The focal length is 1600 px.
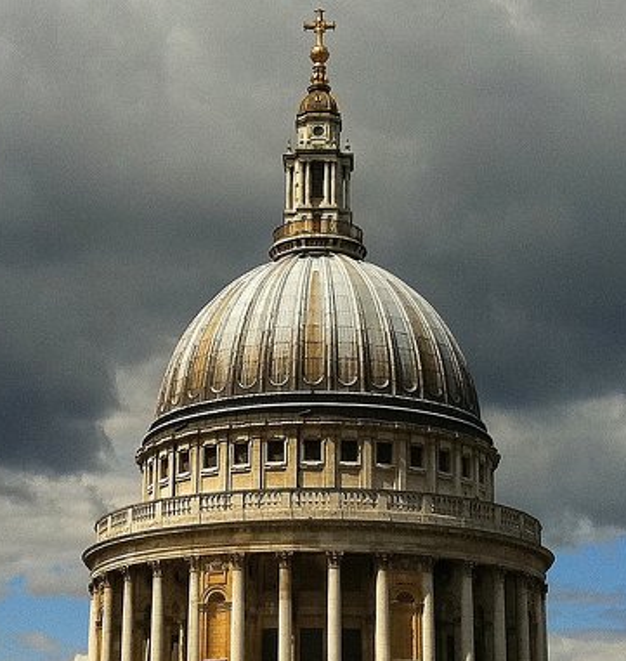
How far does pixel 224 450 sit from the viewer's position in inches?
2971

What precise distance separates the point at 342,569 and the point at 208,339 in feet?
49.6

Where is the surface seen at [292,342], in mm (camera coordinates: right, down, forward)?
(-999, 610, 77082)

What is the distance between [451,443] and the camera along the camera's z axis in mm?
76898

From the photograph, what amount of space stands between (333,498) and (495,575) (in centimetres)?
873

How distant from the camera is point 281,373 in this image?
250 feet

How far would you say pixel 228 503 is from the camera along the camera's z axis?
72.1 meters

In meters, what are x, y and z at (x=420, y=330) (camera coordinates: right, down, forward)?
(5.34, 0.03, 79.52)

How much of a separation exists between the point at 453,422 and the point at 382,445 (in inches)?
173

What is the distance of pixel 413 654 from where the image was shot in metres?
70.4

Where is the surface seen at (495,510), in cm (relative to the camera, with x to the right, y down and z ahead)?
(855, 849, 7494)

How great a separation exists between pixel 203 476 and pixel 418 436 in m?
10.4

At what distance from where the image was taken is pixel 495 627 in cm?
7266

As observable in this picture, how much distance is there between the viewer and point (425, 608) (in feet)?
231

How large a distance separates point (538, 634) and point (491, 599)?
15.9 ft

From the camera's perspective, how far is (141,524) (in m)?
74.3

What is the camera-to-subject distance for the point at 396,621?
70595mm

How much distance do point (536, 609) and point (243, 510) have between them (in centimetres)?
1601
